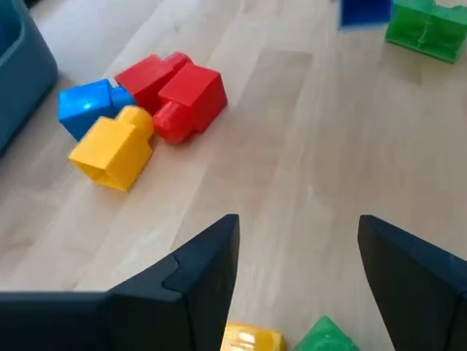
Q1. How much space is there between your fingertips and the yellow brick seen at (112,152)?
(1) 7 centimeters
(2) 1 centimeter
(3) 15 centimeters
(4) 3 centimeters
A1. (3)

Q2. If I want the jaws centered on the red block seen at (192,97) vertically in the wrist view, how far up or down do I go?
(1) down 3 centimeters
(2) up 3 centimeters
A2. (2)

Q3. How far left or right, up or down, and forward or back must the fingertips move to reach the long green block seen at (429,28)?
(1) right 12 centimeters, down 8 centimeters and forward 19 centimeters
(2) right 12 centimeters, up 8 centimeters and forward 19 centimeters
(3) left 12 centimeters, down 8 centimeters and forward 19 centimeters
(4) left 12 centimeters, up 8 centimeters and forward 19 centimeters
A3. (2)

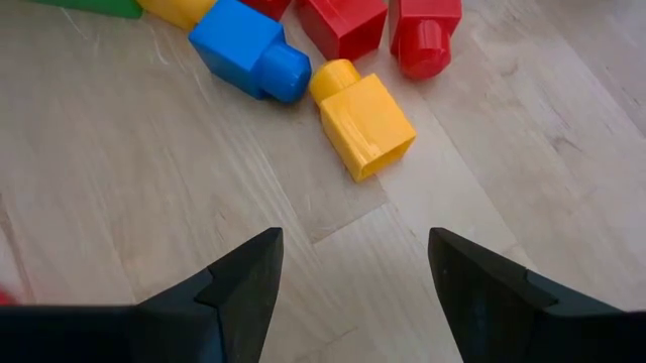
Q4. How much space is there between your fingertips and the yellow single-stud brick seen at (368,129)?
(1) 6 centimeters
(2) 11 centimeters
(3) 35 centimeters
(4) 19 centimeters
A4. (1)

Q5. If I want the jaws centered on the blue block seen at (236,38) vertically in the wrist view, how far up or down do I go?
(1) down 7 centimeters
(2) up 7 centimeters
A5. (2)

